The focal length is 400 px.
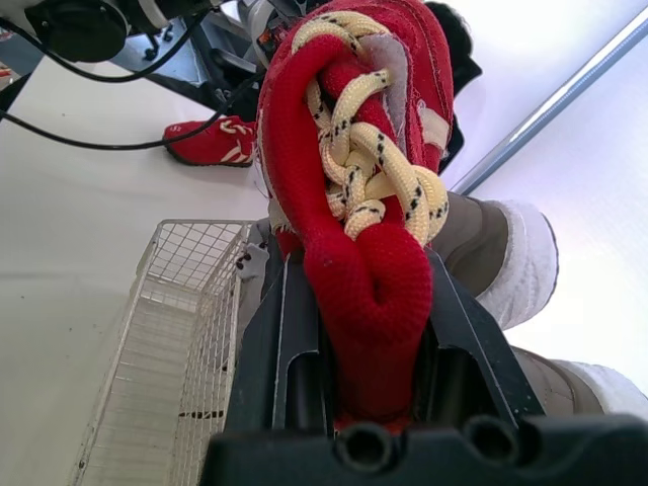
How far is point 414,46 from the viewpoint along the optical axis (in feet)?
0.287

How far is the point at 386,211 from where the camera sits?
69 mm

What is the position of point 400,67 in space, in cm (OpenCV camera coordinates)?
(1.5, -3.3, 7.6)

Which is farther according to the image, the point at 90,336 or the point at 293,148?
the point at 90,336

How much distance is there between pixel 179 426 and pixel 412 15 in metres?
0.360

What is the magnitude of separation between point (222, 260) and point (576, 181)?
2.646 ft

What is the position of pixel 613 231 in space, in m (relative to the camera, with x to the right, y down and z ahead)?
(0.563, -0.018, 0.760)

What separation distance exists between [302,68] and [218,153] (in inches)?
20.73

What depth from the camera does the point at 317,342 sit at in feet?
0.198

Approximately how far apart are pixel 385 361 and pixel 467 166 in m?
1.125

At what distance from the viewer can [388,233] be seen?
0.063 m

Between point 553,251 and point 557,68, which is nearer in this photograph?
point 553,251

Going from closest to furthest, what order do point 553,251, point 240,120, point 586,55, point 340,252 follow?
point 340,252 < point 553,251 < point 240,120 < point 586,55

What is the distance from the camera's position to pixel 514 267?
0.757 feet

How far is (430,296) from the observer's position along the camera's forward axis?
6.2 centimetres

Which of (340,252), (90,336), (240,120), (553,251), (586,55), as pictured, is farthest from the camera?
(586,55)

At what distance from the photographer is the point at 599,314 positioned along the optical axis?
0.728 metres

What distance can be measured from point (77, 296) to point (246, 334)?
1.211 feet

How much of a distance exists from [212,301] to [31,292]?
0.159 meters

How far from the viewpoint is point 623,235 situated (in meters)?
0.744

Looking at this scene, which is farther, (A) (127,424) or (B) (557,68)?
(B) (557,68)

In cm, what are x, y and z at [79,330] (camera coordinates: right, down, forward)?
(-21.5, 7.9, 34.4)

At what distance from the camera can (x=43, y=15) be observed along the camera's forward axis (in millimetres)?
287
